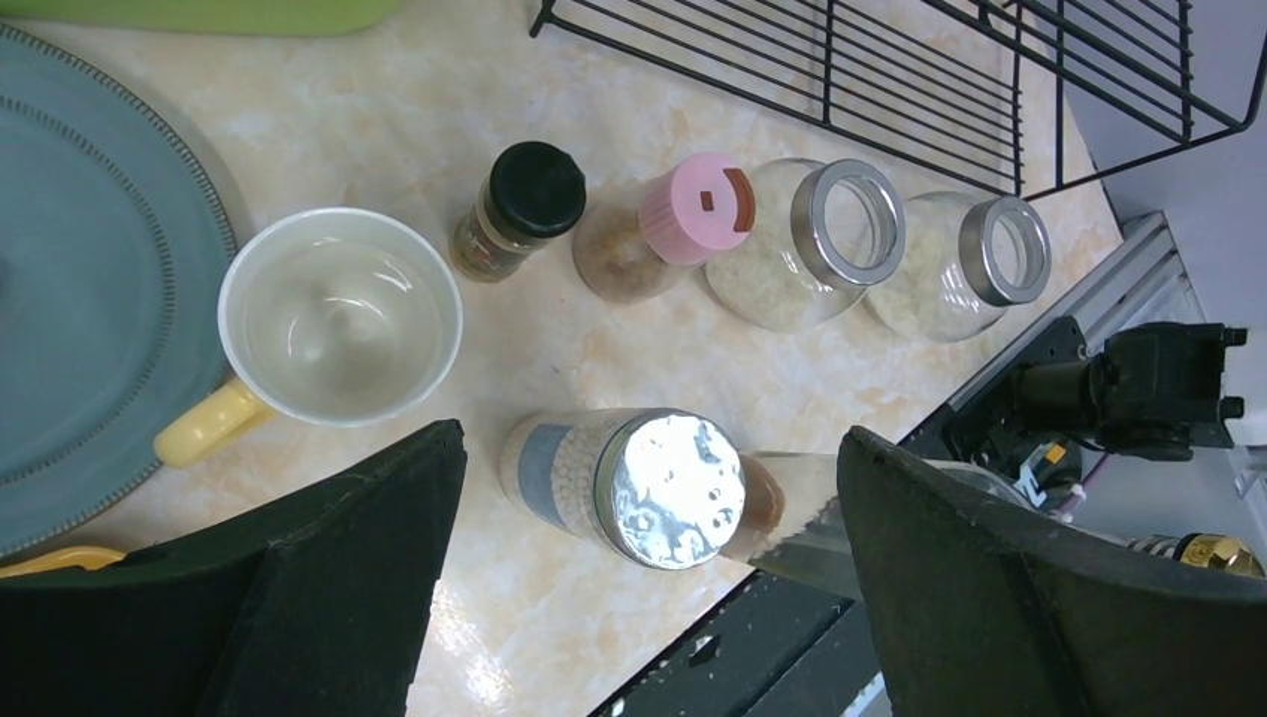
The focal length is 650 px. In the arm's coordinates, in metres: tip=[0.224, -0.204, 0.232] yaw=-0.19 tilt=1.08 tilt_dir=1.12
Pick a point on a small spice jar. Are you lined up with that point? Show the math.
Small spice jar: pixel (529, 202)
Where the gripper would land if it went straight down: (469, 449)
Gap right in the image ≈ -0.001 m
Gap up in the image ≈ 0.099 m
Image right, in the arm's axes = (cos(yaw), sin(yaw)) = (cos(-0.19), sin(-0.19)) = (0.982, -0.189)
Image up, in the arm's axes = (-sin(yaw), cos(yaw)) = (0.189, 0.982)
Move = gap right · image right + gap up · image up = -0.001 · (0.982, -0.189) + 0.099 · (0.189, 0.982) = (0.018, 0.097) m
New position = tip + move = (0.224, -0.204) + (0.018, 0.097) = (0.242, -0.107) m
Distance to move = √(0.018² + 0.097²) = 0.099 m
Lined up (within 0.02 m)? 0.099 ≥ 0.02, so no
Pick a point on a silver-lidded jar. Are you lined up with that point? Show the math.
Silver-lidded jar: pixel (974, 269)
Where the gripper would land if it went straight down: (469, 449)
Gap right in the image ≈ 0.280 m
Gap up in the image ≈ 0.110 m
Image right, in the arm's axes = (cos(yaw), sin(yaw)) = (cos(-0.19), sin(-0.19)) = (0.982, -0.189)
Image up, in the arm's axes = (-sin(yaw), cos(yaw)) = (0.189, 0.982)
Move = gap right · image right + gap up · image up = 0.280 · (0.982, -0.189) + 0.110 · (0.189, 0.982) = (0.296, 0.055) m
New position = tip + move = (0.224, -0.204) + (0.296, 0.055) = (0.520, -0.149) m
Distance to move = √(0.296² + 0.055²) = 0.301 m
Lined up (within 0.02 m)? 0.301 ≥ 0.02, so no
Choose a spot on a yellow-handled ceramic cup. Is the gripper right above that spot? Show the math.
Yellow-handled ceramic cup: pixel (341, 305)
Where the gripper would land if it went straight down: (469, 449)
Gap right in the image ≈ -0.068 m
Gap up in the image ≈ 0.071 m
Image right, in the arm's axes = (cos(yaw), sin(yaw)) = (cos(-0.19), sin(-0.19)) = (0.982, -0.189)
Image up, in the arm's axes = (-sin(yaw), cos(yaw)) = (0.189, 0.982)
Move = gap right · image right + gap up · image up = -0.068 · (0.982, -0.189) + 0.071 · (0.189, 0.982) = (-0.053, 0.083) m
New position = tip + move = (0.224, -0.204) + (-0.053, 0.083) = (0.171, -0.121) m
Distance to move = √((-0.053)² + 0.083²) = 0.098 m
Lined up (within 0.02 m)? 0.098 ≥ 0.02, so no
